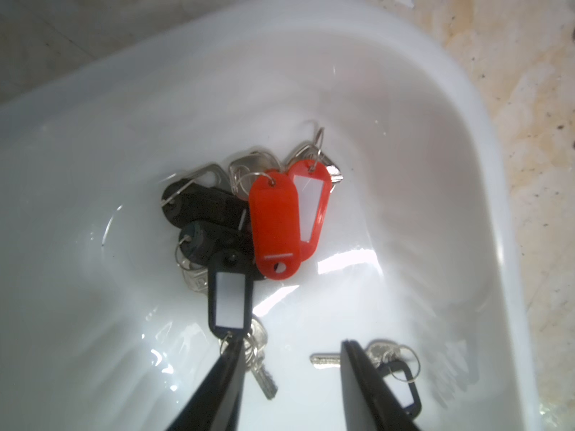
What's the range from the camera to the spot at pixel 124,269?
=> About 12.4 cm
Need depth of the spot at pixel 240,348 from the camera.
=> About 8.8 cm
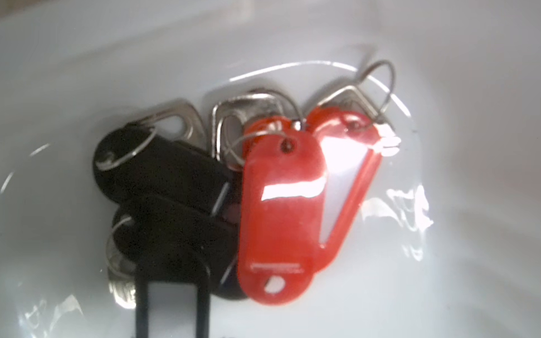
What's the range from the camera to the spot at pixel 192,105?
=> About 9.9 cm
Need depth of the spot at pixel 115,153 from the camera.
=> About 9.4 cm
